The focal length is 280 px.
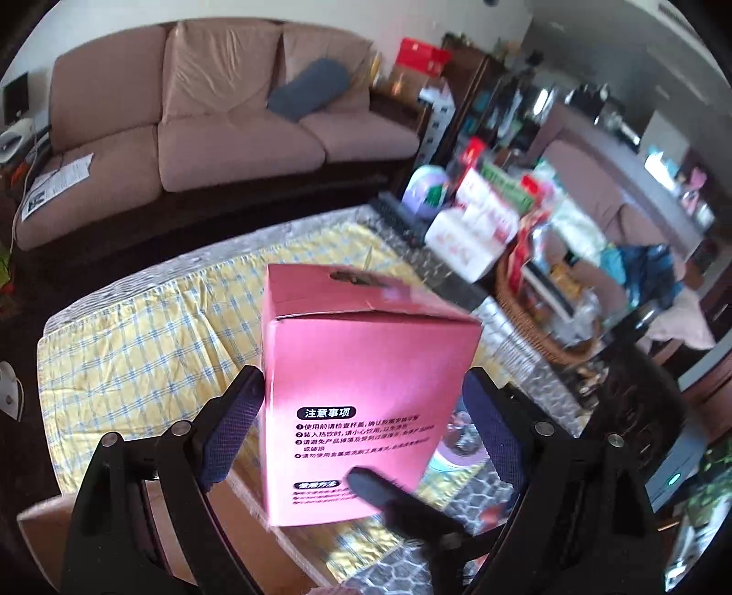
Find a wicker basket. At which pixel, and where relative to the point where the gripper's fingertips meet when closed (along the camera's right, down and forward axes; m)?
[541, 338], offset (0.359, 0.052, 0.352)

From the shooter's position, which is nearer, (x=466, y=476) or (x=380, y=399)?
(x=380, y=399)

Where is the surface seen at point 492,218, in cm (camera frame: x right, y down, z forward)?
(30.2, -17.9, 59.6)

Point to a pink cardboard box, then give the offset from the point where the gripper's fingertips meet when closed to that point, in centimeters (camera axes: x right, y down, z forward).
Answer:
[362,403], offset (0.0, 1.2, -1.4)

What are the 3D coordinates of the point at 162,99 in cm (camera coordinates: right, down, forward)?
(-89.8, -87.2, 78.1)

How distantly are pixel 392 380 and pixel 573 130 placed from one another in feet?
7.185

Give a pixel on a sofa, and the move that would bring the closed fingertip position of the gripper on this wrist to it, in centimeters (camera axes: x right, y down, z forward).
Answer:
[192, 128], offset (-65.2, -66.8, 66.4)

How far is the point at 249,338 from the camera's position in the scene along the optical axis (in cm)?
39.4

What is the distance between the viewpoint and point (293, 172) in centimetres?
97.3

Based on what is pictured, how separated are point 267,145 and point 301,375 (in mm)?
996

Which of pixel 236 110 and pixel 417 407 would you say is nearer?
pixel 417 407

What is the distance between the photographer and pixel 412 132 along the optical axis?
133.1 cm

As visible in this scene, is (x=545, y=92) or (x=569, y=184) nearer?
(x=569, y=184)

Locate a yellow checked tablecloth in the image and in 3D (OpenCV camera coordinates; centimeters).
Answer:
(151, 348), at (-31.2, 7.9, 32.5)

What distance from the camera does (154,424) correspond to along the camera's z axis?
10.39 inches

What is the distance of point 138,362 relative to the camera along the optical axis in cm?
30.3

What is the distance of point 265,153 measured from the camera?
2.811 feet

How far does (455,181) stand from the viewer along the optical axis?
72.7 cm

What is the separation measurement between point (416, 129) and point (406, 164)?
0.220 metres

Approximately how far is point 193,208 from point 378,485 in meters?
1.006

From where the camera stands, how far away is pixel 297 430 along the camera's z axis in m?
0.109
